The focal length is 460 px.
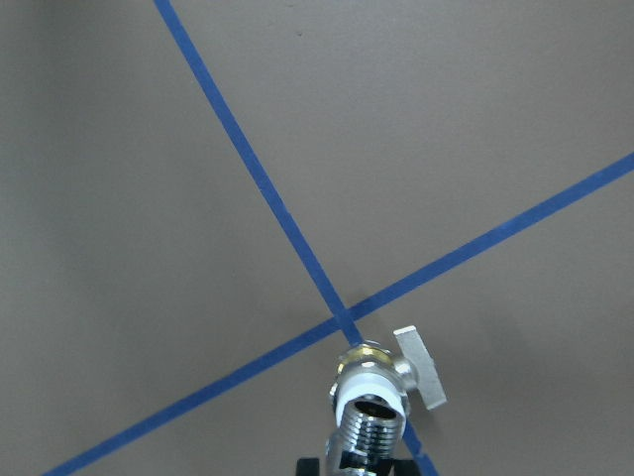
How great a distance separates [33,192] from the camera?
342 millimetres

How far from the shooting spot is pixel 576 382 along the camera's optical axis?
29.9 centimetres

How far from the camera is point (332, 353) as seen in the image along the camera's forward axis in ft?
1.041

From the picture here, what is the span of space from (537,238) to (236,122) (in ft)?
0.717

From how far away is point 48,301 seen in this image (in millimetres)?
342

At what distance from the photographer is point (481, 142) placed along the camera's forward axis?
303mm

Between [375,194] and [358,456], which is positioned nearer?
[358,456]

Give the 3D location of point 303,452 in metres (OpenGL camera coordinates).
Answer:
(-0.010, -0.152, -0.322)

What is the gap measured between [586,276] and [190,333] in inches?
10.71

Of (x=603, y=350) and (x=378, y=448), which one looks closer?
(x=378, y=448)

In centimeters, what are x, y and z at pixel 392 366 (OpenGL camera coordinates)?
(4.2, -7.2, -25.3)

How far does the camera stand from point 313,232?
0.317 metres

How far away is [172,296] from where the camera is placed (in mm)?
330

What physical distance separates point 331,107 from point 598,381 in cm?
25.3

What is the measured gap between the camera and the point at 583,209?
0.296m

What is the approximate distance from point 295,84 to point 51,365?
0.276m

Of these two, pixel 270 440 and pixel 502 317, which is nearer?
pixel 502 317
